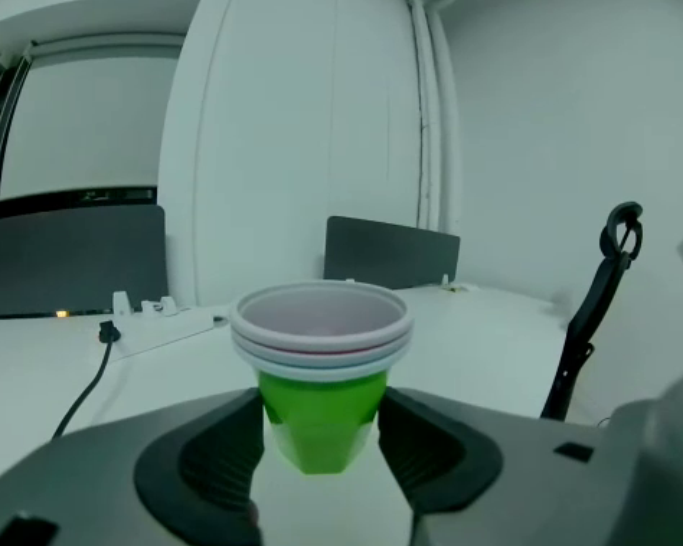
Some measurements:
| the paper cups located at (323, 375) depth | 6 cm |
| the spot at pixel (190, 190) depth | 48 cm |
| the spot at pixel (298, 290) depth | 10 cm |
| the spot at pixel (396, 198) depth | 94 cm |
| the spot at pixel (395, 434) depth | 8 cm |
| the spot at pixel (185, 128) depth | 44 cm |
